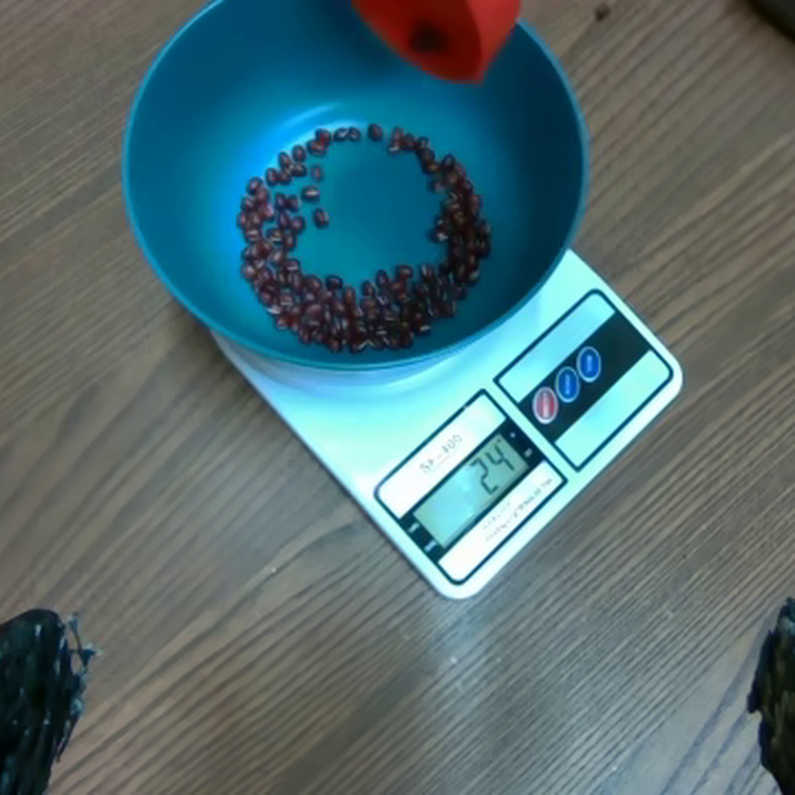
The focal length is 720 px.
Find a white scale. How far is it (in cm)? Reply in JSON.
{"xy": [462, 440], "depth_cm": 31.2}
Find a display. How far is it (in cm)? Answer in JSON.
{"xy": [473, 486], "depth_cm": 30.9}
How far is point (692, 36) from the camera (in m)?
0.400
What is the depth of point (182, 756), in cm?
29.3
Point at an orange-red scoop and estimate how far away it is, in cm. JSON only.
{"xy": [438, 45], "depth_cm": 23.4}
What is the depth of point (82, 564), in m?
0.312
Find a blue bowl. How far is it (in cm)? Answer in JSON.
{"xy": [272, 69], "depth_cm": 29.8}
